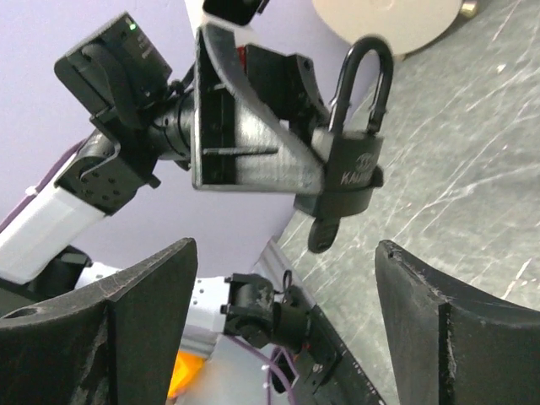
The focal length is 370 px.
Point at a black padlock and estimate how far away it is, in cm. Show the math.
Location: (348, 148)
Opposite edges: (322, 251), (380, 38)
Size in pixels = sqrt((380 - 322)**2 + (251 - 38)**2) = 221 px
True size ~ 12.8 cm
Depth = focal length * true size / size in pixels = 370 * 12.8 / 221 = 21.4 cm
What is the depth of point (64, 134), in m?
0.647
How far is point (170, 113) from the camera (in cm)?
28.5
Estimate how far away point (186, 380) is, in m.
0.838
